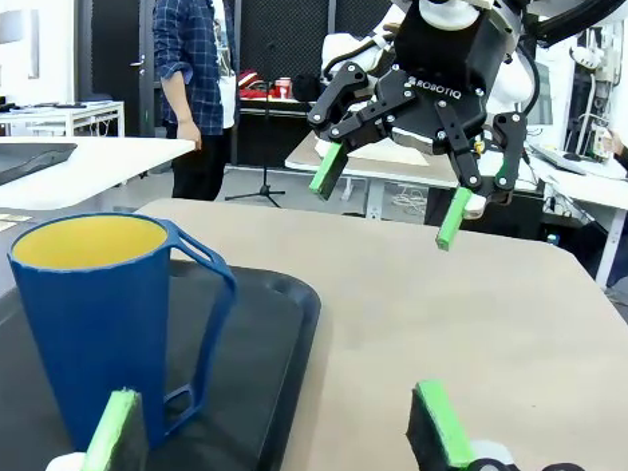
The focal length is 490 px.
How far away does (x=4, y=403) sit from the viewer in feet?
0.815

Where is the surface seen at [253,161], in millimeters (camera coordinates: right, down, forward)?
(-548, -687, 4408)

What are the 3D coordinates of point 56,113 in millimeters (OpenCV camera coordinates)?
(-1963, -977, 3304)

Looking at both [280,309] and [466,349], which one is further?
[280,309]

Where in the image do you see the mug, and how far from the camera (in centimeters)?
[103, 321], 18.9 centimeters

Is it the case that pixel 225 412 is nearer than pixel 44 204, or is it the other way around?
pixel 225 412

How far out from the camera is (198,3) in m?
1.686

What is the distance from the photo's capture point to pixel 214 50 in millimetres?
1778

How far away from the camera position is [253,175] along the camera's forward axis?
14.360 ft

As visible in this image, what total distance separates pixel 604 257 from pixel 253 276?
163.7 cm

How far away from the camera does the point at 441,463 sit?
0.106m

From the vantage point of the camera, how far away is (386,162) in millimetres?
1629

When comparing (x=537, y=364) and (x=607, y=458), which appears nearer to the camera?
(x=607, y=458)

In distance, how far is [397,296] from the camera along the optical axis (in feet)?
1.460

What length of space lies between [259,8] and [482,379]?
14.600ft

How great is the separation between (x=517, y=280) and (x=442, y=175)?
1.086 metres

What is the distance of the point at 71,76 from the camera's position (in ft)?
15.011

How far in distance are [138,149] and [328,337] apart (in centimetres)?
86.4
